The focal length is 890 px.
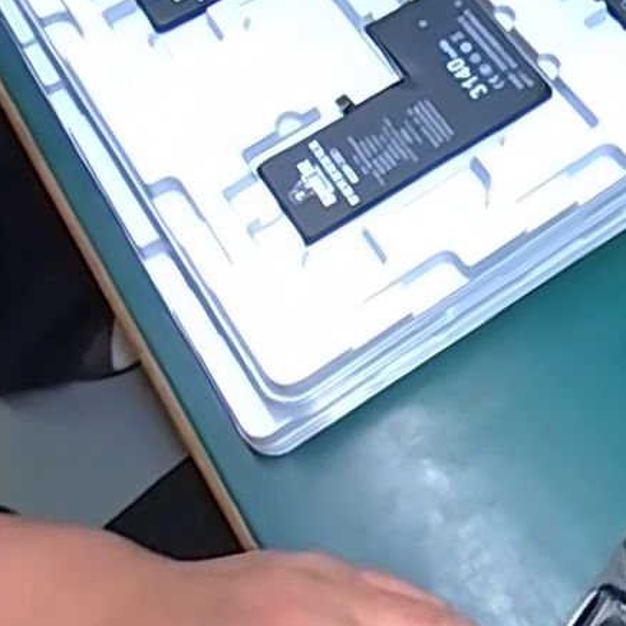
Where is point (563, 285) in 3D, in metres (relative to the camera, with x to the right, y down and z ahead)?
(0.090, -0.010, 0.313)

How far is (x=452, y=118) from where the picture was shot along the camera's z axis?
0.28 m

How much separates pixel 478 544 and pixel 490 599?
0.02 metres

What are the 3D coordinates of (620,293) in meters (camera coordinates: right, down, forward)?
(0.109, -0.006, 0.305)

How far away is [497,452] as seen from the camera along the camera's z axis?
29.7 cm

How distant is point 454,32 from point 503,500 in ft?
0.51

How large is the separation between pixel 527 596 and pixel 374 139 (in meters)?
0.15

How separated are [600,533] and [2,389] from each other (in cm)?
85.4

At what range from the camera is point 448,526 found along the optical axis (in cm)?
29.2

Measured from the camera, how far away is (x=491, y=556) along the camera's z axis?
11.34 inches

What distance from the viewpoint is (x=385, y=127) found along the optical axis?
28.3 centimetres

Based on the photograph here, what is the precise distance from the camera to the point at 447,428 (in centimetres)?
30.3

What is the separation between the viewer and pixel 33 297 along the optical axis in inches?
36.75

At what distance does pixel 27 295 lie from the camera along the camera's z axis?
36.58 inches

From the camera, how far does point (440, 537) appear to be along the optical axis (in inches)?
11.46

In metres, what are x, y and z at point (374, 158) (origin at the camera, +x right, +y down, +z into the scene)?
(0.020, -0.049, 0.281)

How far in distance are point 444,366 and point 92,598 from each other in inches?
5.03
